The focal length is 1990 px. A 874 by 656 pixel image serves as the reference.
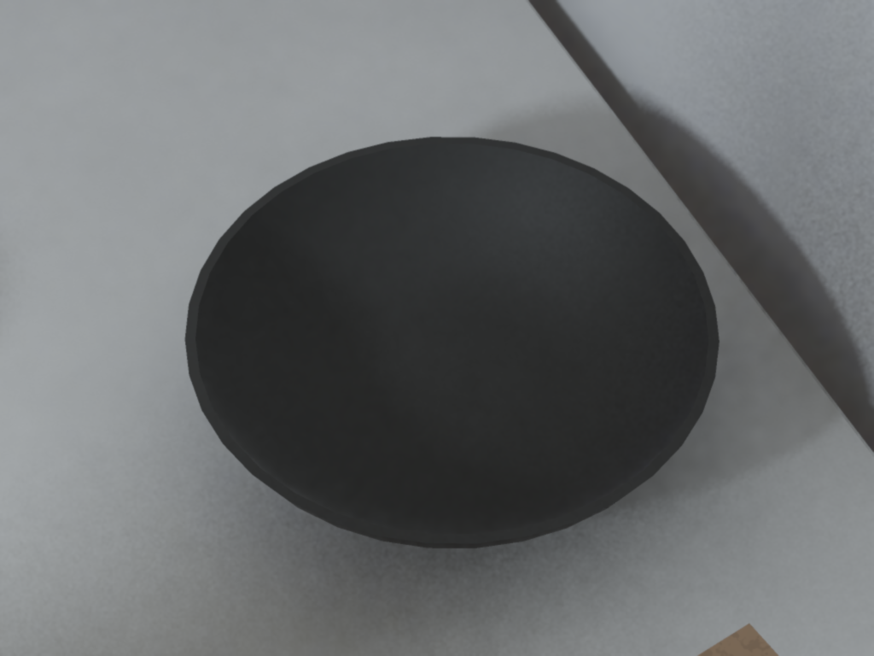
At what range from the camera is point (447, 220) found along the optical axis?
0.62 metres

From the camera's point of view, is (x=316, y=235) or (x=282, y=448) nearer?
(x=282, y=448)

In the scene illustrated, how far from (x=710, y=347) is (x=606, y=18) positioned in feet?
0.56

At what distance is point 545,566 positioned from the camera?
1.818 feet

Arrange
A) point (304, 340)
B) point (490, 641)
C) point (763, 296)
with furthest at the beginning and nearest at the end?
point (763, 296)
point (304, 340)
point (490, 641)

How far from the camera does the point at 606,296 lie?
1.970 ft

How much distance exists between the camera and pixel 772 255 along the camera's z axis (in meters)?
0.63

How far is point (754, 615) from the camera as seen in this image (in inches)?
21.41

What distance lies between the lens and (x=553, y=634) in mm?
540

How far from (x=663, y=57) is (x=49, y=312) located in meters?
0.21

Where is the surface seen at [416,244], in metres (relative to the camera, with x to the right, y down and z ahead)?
(-0.006, -0.026, 0.616)

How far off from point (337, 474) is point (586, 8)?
0.716 ft

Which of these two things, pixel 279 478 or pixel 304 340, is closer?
pixel 279 478

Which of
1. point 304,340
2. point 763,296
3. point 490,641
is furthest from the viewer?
point 763,296

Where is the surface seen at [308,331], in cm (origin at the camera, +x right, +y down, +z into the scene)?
(-3.9, 0.1, 59.9)

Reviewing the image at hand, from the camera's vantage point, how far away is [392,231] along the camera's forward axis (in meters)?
0.61

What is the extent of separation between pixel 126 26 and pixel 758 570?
0.30 m

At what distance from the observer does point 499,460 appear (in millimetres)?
573

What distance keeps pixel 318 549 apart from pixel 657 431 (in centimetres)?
10.0

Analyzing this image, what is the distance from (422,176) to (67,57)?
0.499ft

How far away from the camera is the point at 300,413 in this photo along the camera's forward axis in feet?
1.90

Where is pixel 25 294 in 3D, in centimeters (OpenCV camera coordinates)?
(-12.8, -1.0, 61.9)
